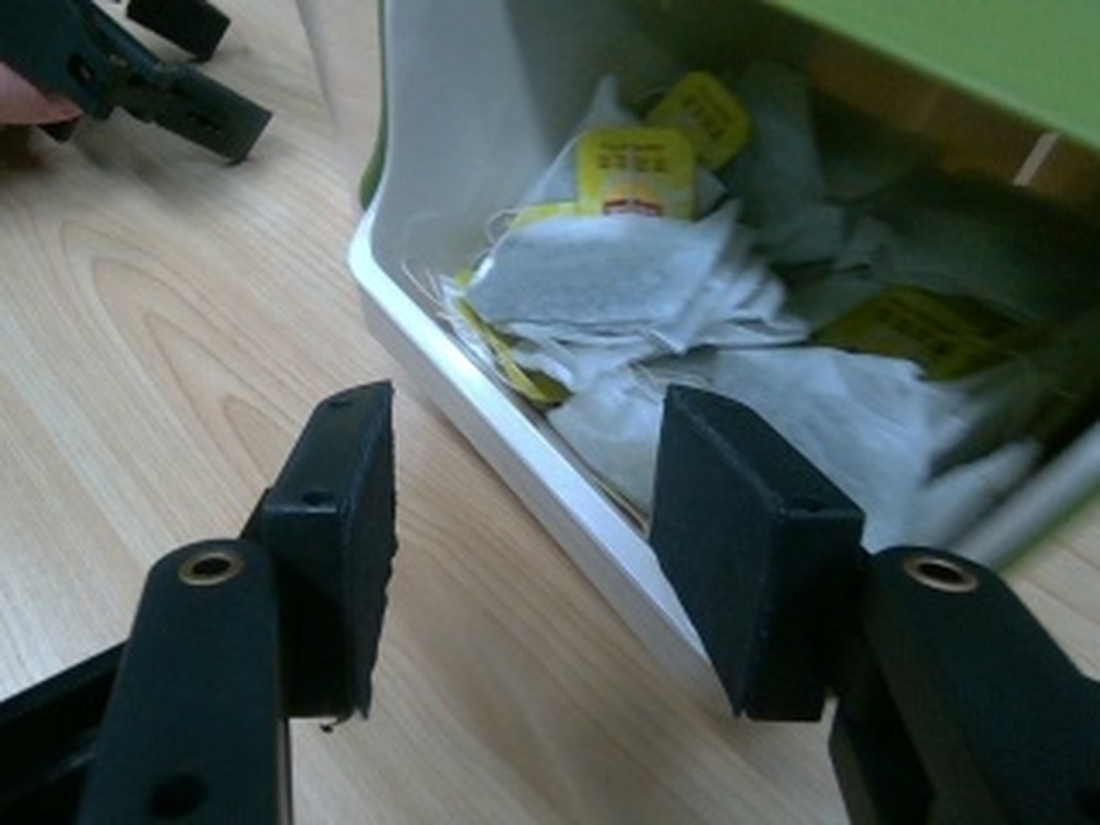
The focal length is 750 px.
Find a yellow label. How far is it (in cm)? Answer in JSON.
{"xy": [699, 111], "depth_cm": 18.2}
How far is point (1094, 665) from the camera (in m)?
0.17
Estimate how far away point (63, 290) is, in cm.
25.9
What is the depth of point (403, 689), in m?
0.17
